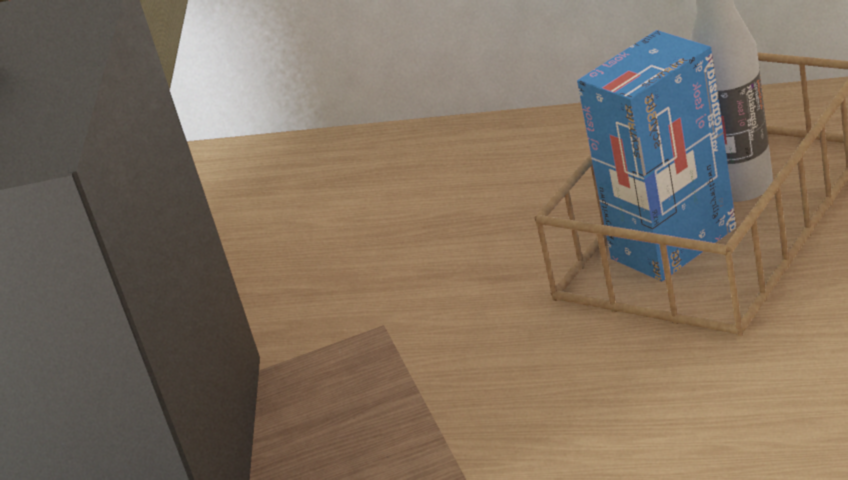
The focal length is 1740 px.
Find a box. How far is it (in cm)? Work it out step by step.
Position in the image: (658, 149)
Opposite edges: (590, 149), (722, 131)
Span in pixels = √((722 − 590)² + (149 − 131)²) = 133 px
Real span ≈ 11.3 cm
Distance from the camera = focal length × real span ÷ span in pixels = 1740 × 11.3 ÷ 133 = 147.8 cm
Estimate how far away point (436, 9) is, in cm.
171.9
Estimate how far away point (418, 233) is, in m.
1.61
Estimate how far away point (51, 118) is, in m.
1.13
